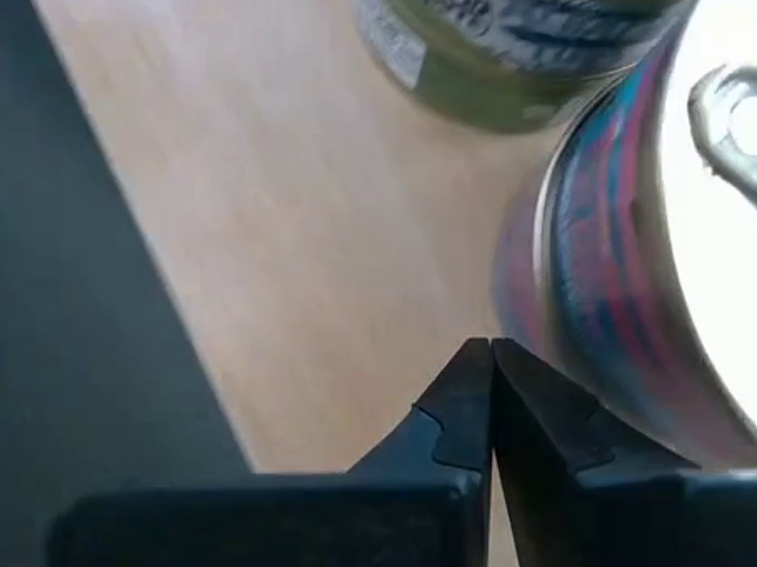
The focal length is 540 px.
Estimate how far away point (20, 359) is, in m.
0.123
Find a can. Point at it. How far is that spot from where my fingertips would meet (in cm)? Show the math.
Where the fingertips would meet: at (495, 359), depth ≈ 10.9 cm
Can: at (504, 100), depth ≈ 12.6 cm
Forward = object depth − fingertip depth = 12.6 − 10.9 = 1.7 cm
Right of the fingertips ≈ 0.4 cm
Down from the fingertips ≈ -5.7 cm
Total distance = √(forward² + right² + down²) = √(1.7² + 0.4² + (-5.7)²) = 6.0 cm
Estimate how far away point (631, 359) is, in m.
0.100
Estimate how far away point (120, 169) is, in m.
0.131
